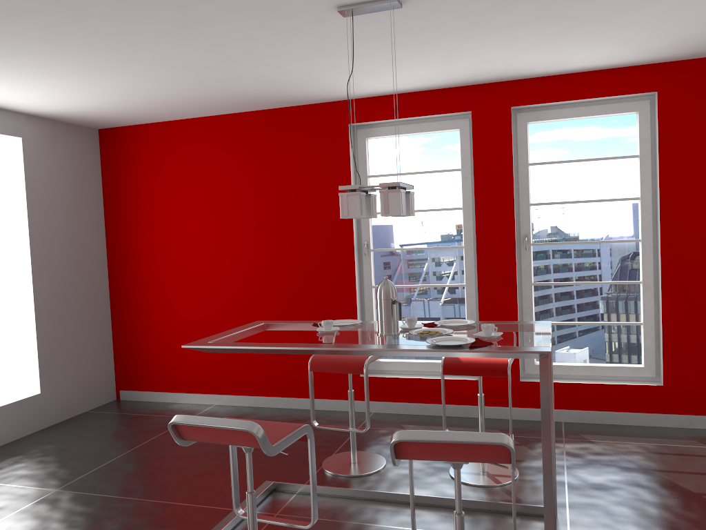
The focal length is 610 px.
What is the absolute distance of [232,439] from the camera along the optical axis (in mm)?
2250

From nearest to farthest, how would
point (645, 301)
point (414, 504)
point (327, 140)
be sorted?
1. point (414, 504)
2. point (645, 301)
3. point (327, 140)

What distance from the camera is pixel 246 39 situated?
11.1 feet

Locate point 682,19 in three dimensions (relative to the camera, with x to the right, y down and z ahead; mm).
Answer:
(1827, -1360, 3393)

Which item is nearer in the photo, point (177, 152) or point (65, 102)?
point (65, 102)

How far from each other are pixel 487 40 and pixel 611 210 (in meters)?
1.76

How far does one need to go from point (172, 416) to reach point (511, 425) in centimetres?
307

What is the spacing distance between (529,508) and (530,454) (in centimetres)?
88

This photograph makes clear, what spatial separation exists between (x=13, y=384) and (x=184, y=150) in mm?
2469

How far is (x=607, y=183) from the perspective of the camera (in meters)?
4.57

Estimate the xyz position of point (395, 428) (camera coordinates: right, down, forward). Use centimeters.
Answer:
(32, 125, 468)

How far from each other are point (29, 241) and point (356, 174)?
8.99ft

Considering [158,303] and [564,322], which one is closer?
[564,322]

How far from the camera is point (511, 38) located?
142 inches

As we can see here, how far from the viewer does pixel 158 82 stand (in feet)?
13.8

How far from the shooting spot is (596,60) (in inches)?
164

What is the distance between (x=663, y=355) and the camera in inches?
174

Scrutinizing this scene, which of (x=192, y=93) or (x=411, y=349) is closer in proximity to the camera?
(x=411, y=349)

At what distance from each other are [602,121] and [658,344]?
1707 mm

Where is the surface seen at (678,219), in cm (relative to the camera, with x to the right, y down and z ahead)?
(230, -32, 433)

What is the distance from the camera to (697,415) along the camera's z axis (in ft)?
14.3

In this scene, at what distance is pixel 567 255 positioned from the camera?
4693 millimetres

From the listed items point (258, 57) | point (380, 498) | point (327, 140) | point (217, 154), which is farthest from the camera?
point (217, 154)
